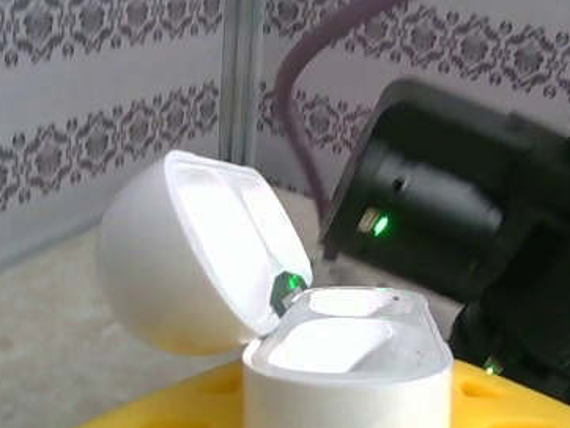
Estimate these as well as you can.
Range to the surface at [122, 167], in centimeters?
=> About 71 cm from the camera.
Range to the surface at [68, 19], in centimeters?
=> About 59 cm from the camera.
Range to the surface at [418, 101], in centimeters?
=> About 20 cm from the camera.
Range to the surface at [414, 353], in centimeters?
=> About 7 cm from the camera.
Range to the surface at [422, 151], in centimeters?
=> About 20 cm from the camera.
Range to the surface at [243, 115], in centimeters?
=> About 83 cm from the camera.
